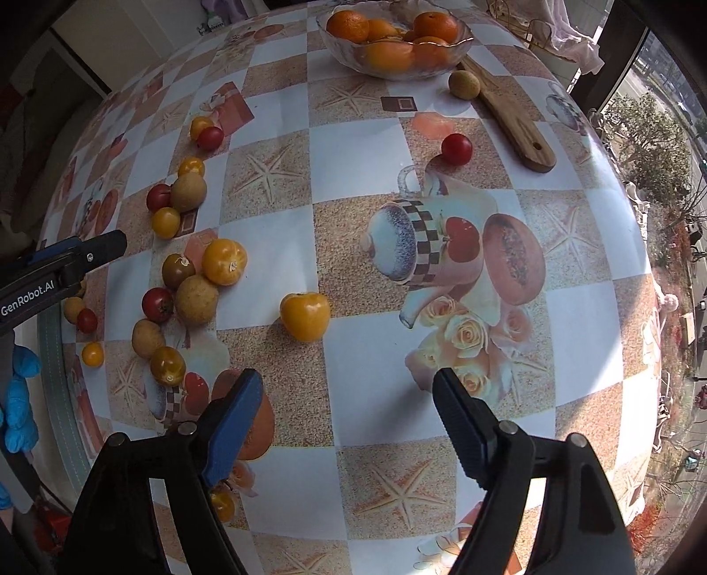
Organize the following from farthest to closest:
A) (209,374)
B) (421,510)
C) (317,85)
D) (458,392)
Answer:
(317,85)
(209,374)
(421,510)
(458,392)

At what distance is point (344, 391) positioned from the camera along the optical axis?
12.9cm

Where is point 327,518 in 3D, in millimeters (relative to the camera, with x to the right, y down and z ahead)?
(-11, 121, 117)

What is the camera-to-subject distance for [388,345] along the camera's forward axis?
0.428 feet

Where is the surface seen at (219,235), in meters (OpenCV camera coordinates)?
(-0.080, -0.042, 0.154)

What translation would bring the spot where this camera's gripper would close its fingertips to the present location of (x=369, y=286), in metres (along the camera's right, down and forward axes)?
(0.010, -0.044, 0.007)

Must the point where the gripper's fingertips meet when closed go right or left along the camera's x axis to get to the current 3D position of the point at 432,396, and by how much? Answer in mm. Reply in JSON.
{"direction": "right", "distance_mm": 38}

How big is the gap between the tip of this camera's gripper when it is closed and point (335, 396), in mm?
13

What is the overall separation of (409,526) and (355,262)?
152mm

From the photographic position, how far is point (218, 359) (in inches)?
5.52

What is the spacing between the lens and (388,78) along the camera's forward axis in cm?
15.2

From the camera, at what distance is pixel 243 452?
129 millimetres

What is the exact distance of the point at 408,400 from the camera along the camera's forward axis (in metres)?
0.124

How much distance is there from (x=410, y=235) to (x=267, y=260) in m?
0.079

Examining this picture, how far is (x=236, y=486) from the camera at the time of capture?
0.413ft

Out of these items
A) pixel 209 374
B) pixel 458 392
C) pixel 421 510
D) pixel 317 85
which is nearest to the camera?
pixel 458 392

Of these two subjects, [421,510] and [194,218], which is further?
[194,218]

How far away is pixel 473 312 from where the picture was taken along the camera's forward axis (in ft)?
0.418

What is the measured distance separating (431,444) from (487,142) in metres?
0.190

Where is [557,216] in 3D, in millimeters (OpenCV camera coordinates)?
(135, -55, 128)

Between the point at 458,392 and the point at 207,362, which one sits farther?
the point at 207,362

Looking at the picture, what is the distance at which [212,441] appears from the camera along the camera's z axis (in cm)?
6.4

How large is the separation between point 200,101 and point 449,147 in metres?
0.244

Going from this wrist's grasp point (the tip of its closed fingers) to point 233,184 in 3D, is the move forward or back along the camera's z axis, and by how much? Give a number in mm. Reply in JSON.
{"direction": "forward", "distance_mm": 30}

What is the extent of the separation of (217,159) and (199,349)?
138 millimetres

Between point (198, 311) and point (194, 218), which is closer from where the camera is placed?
point (198, 311)

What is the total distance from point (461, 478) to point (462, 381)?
0.182 ft
